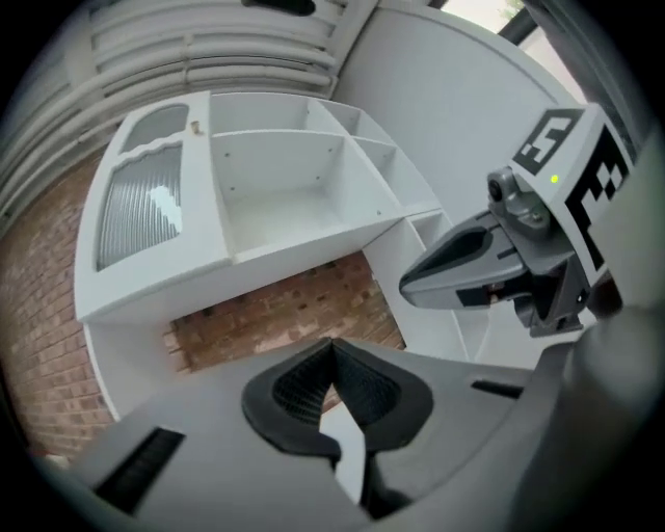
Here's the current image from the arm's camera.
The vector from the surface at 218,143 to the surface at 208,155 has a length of 106 mm.
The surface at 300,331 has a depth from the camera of 496 mm.
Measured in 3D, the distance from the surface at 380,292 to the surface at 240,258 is 591 mm.
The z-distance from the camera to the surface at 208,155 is 211 mm.
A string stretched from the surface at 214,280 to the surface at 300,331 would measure 354 mm.
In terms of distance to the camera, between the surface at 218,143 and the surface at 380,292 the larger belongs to the surface at 380,292.
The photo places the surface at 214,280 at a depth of 218 mm.
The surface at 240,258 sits 206 mm from the camera.
